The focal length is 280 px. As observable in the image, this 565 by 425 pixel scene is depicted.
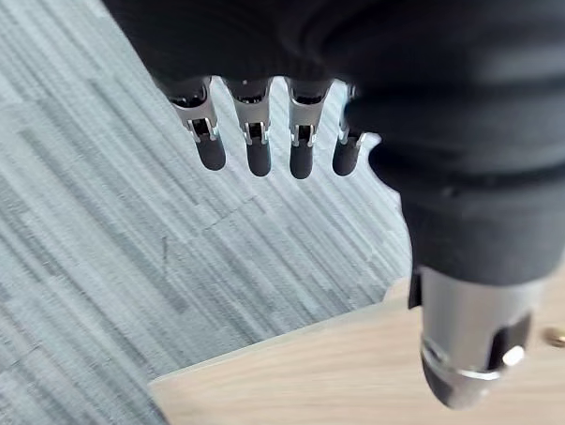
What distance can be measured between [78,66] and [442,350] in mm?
997

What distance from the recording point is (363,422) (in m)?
0.16

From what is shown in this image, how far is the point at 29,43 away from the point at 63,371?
766 millimetres

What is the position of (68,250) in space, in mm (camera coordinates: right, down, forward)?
(-417, 74, 570)

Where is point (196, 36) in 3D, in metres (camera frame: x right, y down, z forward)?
(-0.019, -0.040, 0.067)

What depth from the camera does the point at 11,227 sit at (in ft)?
1.76

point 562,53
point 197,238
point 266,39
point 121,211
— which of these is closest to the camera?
point 562,53

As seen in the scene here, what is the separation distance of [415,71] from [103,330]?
657mm

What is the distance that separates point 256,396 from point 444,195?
0.26m

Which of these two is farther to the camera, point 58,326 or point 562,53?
point 58,326

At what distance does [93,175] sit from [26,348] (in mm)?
362

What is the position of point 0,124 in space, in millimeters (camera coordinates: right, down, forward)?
(-579, -180, 606)

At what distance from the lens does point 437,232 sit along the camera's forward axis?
0.05 meters

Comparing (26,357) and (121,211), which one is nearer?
(26,357)

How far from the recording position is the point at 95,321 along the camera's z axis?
0.54m

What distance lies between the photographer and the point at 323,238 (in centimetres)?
102.3

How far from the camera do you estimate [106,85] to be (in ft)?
2.61

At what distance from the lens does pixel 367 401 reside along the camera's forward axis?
15.6 centimetres

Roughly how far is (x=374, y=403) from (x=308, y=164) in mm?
144

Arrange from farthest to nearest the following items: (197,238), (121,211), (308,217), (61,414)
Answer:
(308,217) > (197,238) > (121,211) > (61,414)

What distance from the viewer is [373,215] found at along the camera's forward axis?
1293 mm

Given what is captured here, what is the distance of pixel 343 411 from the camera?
0.17 meters

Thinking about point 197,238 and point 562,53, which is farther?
point 197,238
